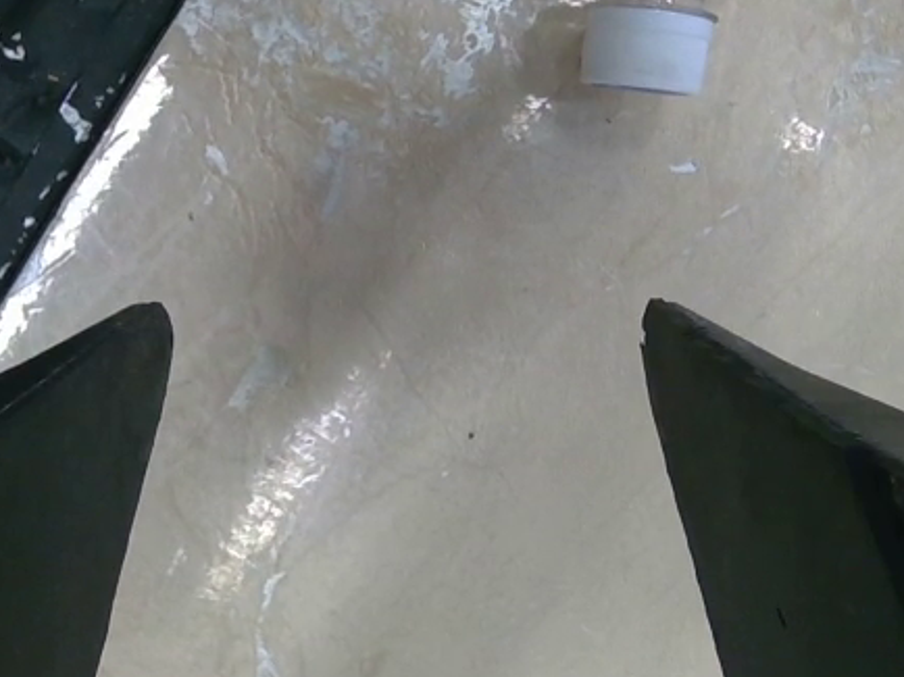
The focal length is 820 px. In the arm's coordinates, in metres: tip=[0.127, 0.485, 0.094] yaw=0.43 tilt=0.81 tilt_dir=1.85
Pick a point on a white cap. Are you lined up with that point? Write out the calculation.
White cap: pixel (638, 46)
Spot straight below the gripper: (364, 262)
Offset right in the picture ≈ 0.060 m
Offset up in the picture ≈ 0.055 m
Picture right, in the arm's axes = (cos(yaw), sin(yaw)) = (cos(0.43), sin(0.43)) = (0.909, 0.417)
Picture up, in the arm's axes = (-sin(yaw), cos(yaw)) = (-0.417, 0.909)
Move = offset right · picture right + offset up · picture up = 0.060 · (0.909, 0.417) + 0.055 · (-0.417, 0.909) = (0.032, 0.075) m
New position = tip + move = (0.127, 0.485) + (0.032, 0.075) = (0.159, 0.560) m
Length of the move = √(0.032² + 0.075²) = 0.082 m
Lined up (within 0.02 m)? 0.082 ≥ 0.02, so no
